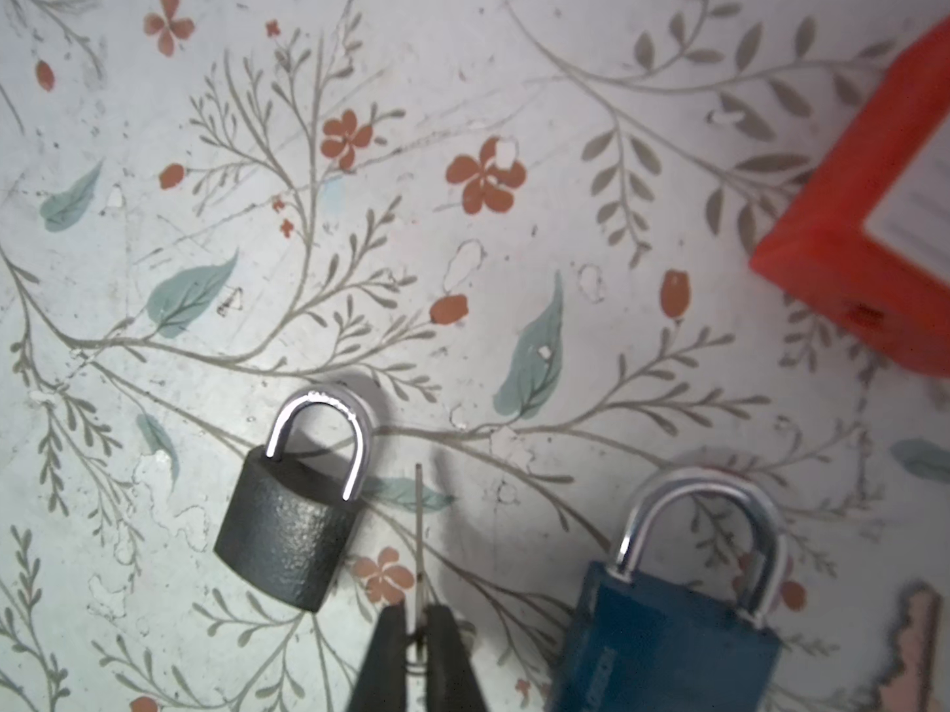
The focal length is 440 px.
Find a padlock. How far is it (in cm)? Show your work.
Position in the image: (293, 510)
Endpoints: (262, 590), (339, 389)
Size in pixels = sqrt((339 - 262)^2 + (590 - 389)^2) = 215 px
Physical size ≈ 5.0 cm
Distance = focal length * physical size / size in pixels = 440 * 5.0 / 215 = 10.2 cm
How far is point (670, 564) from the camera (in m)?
0.100
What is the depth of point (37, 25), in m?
0.124
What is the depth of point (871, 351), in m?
0.089
